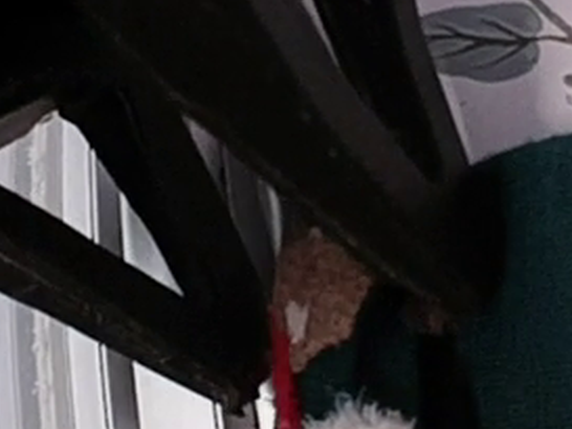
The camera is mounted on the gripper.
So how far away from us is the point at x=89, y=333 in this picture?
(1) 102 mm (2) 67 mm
1
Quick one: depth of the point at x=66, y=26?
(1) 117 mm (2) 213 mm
1
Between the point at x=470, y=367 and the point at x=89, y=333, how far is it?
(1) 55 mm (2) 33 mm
1
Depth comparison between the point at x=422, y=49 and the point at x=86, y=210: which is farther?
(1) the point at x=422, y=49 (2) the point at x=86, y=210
2
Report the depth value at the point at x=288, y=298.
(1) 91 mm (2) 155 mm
1
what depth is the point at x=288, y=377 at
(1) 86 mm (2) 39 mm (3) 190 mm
1
